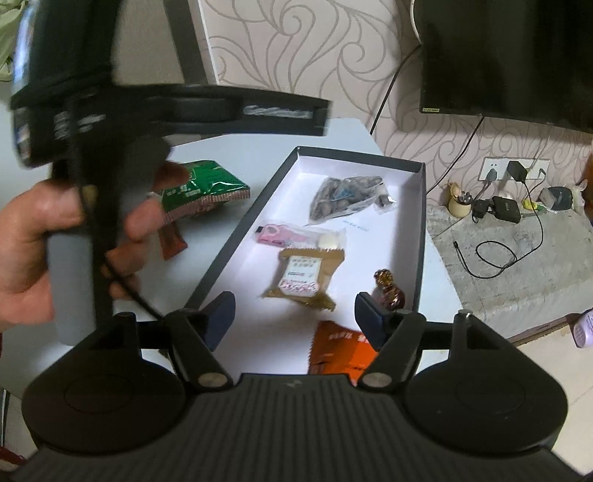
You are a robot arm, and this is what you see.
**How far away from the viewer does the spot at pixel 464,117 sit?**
approx. 0.591 m

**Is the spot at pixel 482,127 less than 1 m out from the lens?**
yes

